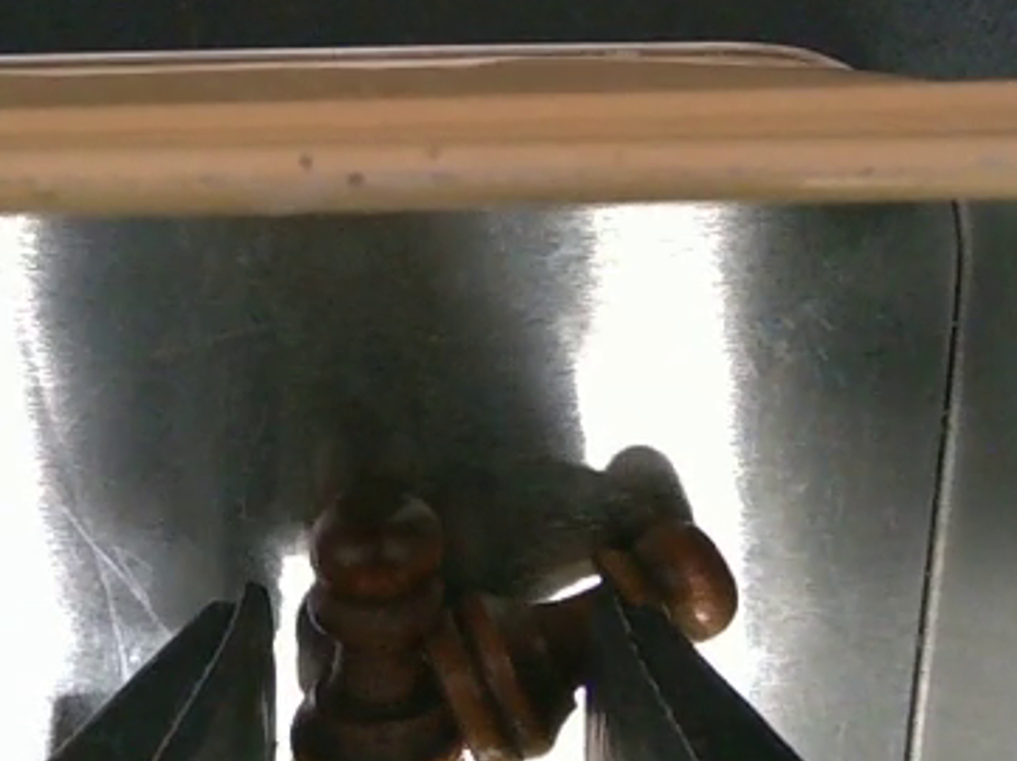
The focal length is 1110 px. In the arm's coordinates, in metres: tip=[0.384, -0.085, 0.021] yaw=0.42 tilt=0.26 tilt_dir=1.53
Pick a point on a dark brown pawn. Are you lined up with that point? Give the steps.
Dark brown pawn: pixel (376, 739)
Going straight down, the gripper lands at: (432, 650)
Error right in the image ~ -0.005 m
Error up in the image ~ -0.008 m
Image right, in the arm's axes = (cos(yaw), sin(yaw)) = (cos(0.42), sin(0.42)) = (0.913, 0.408)
Image up, in the arm's axes = (-sin(yaw), cos(yaw)) = (-0.408, 0.913)
Move = error right * image right + error up * image up = -0.005 * (0.913, 0.408) + (-0.008) * (-0.408, 0.913) = (-0.001, -0.009) m
Goal = tip + move = (0.384, -0.085) + (-0.001, -0.009) = (0.383, -0.094) m
Distance to move = sqrt((-0.001)**2 + (-0.009)**2) = 0.009 m
Lined up (within 0.02 m)? 0.009 < 0.02, so yes
